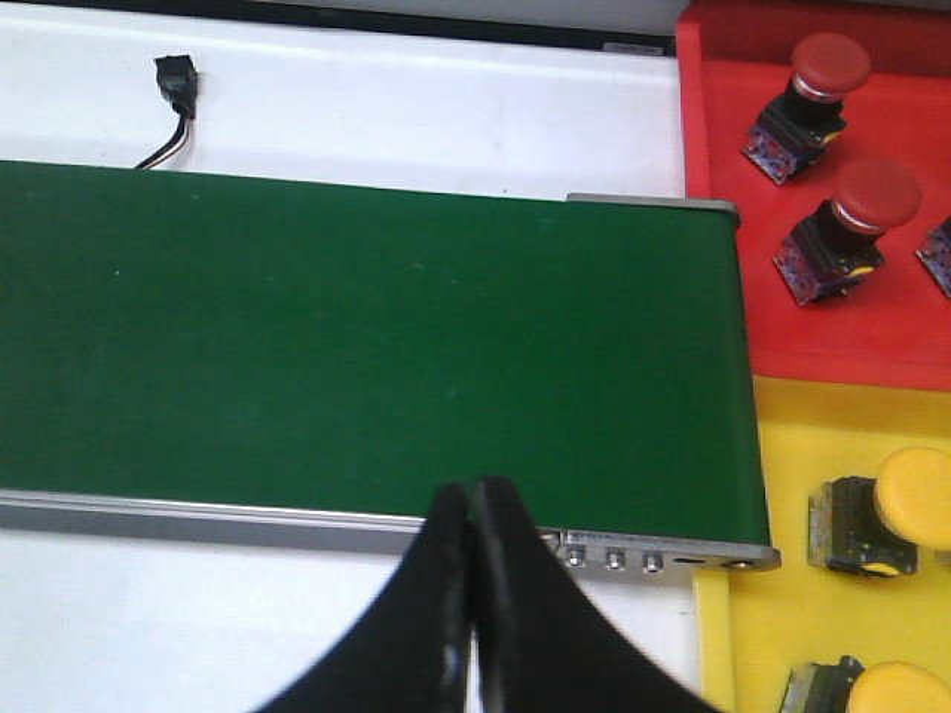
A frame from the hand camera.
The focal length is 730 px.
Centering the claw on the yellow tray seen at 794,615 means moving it 14 centimeters to the right and 15 centimeters down.
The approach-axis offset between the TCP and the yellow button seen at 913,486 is 13 centimeters.
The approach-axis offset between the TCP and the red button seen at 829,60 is 29 centimeters.
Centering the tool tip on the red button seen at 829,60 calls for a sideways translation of 17 centimeters to the right.
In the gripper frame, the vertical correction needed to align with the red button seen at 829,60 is 7 centimeters up.
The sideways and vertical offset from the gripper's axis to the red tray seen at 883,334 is 21 centimeters to the right and 6 centimeters down.
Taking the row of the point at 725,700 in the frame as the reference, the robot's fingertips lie above it.
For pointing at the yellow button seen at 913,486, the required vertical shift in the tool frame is down.
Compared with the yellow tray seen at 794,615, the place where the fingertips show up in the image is higher.
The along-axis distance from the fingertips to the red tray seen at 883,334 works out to 26 centimeters.
